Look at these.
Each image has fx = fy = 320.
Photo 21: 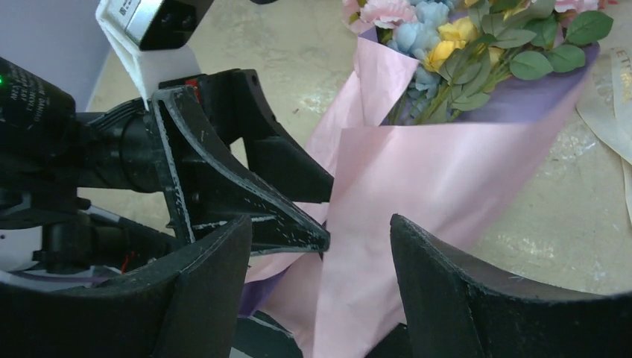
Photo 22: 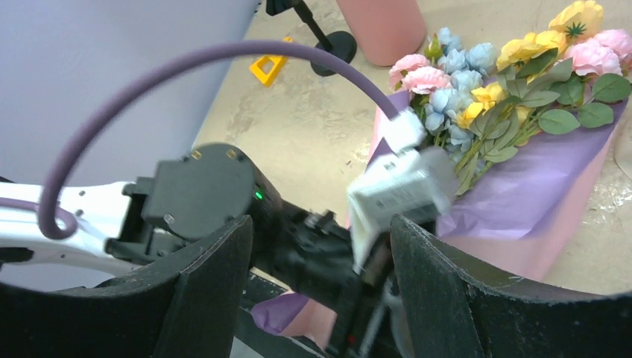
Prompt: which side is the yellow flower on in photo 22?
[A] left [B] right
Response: [B]

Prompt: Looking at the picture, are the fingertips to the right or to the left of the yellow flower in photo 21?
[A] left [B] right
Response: [A]

